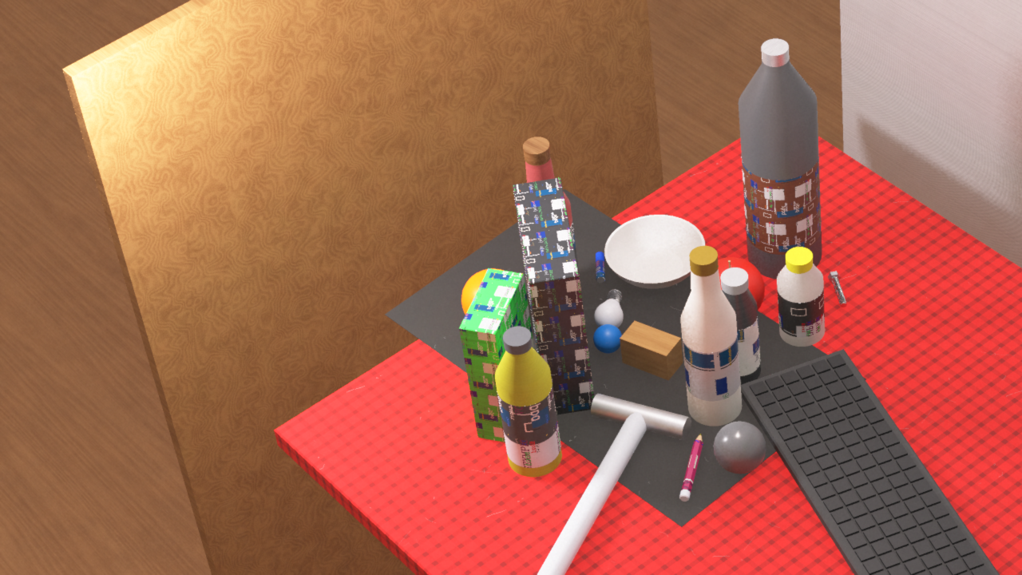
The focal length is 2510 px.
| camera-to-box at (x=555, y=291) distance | 269 cm |
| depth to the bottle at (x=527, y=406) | 268 cm |
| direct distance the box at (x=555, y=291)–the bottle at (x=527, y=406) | 13 cm |
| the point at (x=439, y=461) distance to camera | 279 cm |
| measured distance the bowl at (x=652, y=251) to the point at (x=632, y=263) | 3 cm |
